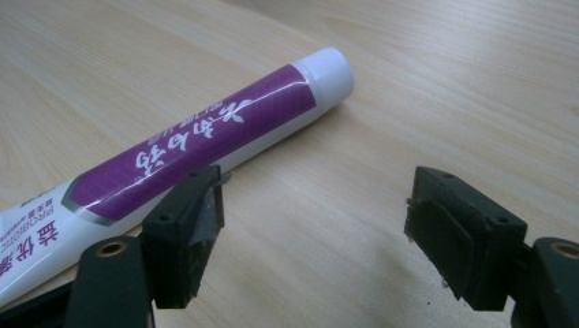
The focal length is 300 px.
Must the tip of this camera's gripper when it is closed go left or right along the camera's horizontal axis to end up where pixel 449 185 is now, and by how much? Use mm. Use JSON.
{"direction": "right", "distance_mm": 34}

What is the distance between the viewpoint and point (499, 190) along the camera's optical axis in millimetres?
134

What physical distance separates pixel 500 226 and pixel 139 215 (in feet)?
0.43

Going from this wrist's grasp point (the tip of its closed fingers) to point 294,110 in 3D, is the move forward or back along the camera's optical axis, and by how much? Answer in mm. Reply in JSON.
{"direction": "forward", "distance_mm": 26}

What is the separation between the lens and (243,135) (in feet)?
0.44

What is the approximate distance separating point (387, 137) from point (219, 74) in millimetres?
108

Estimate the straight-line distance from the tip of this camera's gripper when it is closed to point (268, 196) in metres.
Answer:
0.04

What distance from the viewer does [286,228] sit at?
13.4 cm

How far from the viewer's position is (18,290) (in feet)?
0.39

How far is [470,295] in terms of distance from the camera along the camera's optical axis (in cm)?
6.9

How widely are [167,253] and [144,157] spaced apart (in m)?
0.07

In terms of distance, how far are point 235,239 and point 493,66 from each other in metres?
0.17

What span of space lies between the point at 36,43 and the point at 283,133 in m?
0.21

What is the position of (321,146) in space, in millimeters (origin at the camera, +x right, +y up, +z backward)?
(17, 9, -153)

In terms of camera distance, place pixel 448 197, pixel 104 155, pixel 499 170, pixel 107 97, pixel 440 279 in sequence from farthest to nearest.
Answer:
pixel 107 97 → pixel 104 155 → pixel 499 170 → pixel 440 279 → pixel 448 197

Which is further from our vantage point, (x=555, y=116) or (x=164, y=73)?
(x=164, y=73)

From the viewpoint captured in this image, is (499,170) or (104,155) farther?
(104,155)

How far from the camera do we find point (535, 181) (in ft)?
0.44

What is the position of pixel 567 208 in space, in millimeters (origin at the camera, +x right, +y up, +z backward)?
(120, -19, -127)

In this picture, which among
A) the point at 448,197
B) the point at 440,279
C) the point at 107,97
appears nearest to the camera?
the point at 448,197

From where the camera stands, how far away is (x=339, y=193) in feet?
0.46

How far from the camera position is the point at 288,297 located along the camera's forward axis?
0.393ft

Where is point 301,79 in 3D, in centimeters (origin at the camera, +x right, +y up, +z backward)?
(0.6, 3.9, -13.7)

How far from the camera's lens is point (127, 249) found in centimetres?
6.4

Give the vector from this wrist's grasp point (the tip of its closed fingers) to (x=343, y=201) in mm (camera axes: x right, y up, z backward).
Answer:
(16, -11, -25)

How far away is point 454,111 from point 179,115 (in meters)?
0.15

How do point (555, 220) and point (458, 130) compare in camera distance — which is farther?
point (458, 130)
